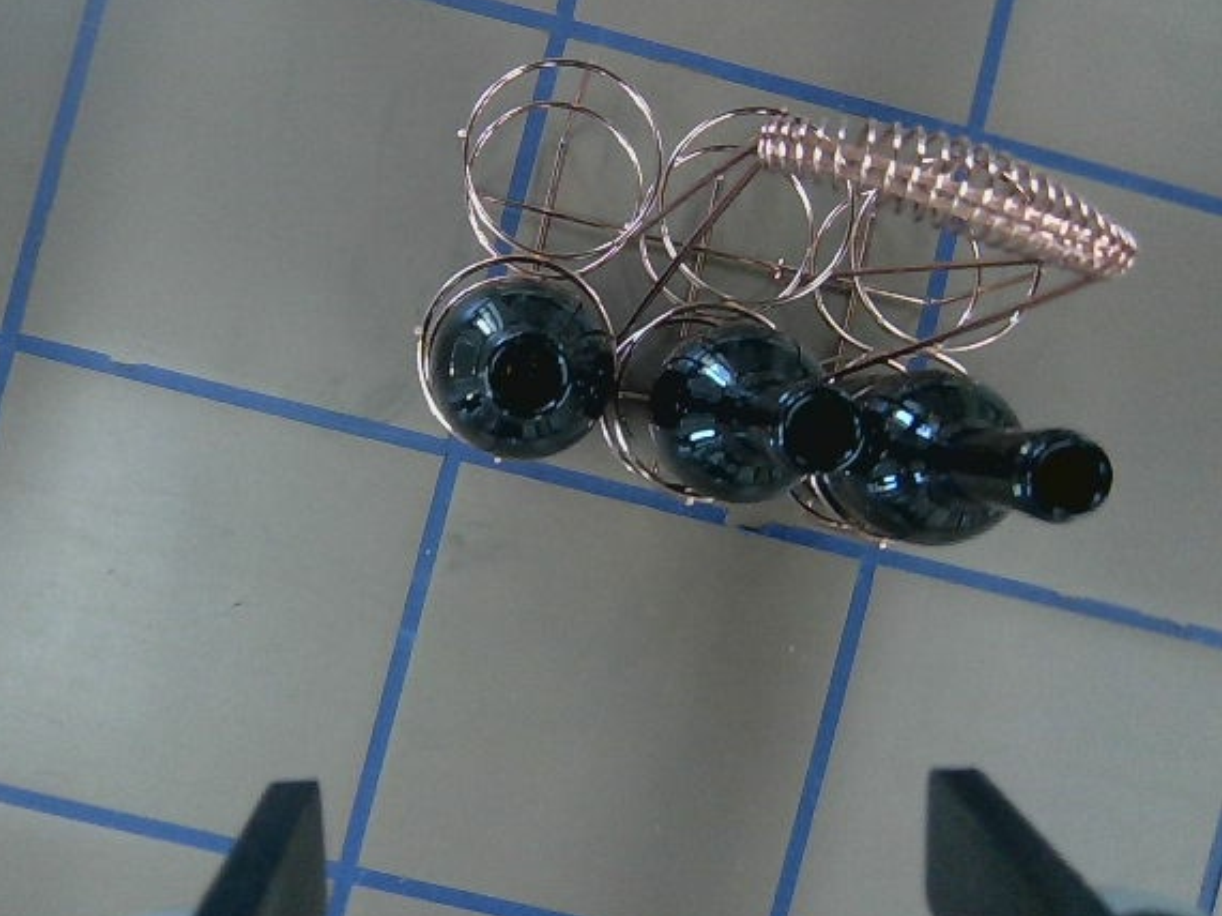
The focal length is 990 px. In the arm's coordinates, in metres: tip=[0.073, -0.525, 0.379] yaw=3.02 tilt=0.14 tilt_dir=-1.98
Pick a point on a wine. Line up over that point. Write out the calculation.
Wine: pixel (523, 356)
Spot straight below the gripper: (542, 568)
Error right in the picture ≈ -0.013 m
Error up in the picture ≈ 0.086 m
Picture right, in the arm's axes = (cos(yaw), sin(yaw)) = (cos(3.02), sin(3.02)) = (-0.993, 0.121)
Picture up, in the arm's axes = (-sin(yaw), cos(yaw)) = (-0.121, -0.993)
Move = error right × picture right + error up × picture up = -0.013 × (-0.993, 0.121) + 0.086 × (-0.121, -0.993) = (0.003, -0.087) m
Goal = tip + move = (0.073, -0.525) + (0.003, -0.087) = (0.076, -0.612) m
Distance to move = √(0.003² + (-0.087)²) = 0.087 m
Already lined up (within 0.02 m)? 0.087 ≥ 0.02, so no
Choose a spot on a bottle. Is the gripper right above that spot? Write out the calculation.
Bottle: pixel (951, 463)
Spot straight below the gripper: (542, 568)
Error right in the picture ≈ 0.136 m
Error up in the picture ≈ 0.054 m
Picture right, in the arm's axes = (cos(yaw), sin(yaw)) = (cos(3.02), sin(3.02)) = (-0.993, 0.121)
Picture up, in the arm's axes = (-sin(yaw), cos(yaw)) = (-0.121, -0.993)
Move = error right × picture right + error up × picture up = 0.136 × (-0.993, 0.121) + 0.054 × (-0.121, -0.993) = (-0.142, -0.037) m
Goal = tip + move = (0.073, -0.525) + (-0.142, -0.037) = (-0.069, -0.562) m
Distance to move = √((-0.142)² + (-0.037)²) = 0.147 m
Lined up (within 0.02 m)? 0.147 ≥ 0.02, so no
